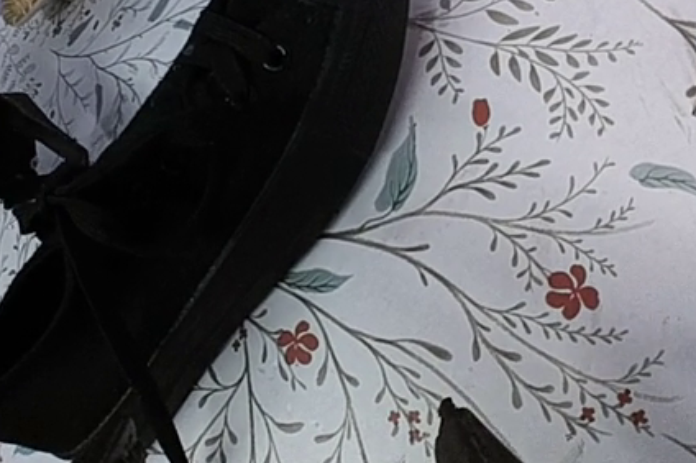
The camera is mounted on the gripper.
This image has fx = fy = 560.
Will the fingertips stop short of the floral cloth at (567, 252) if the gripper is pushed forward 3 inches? No
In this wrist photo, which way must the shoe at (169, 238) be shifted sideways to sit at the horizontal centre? Right
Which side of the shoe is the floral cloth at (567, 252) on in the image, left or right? Right
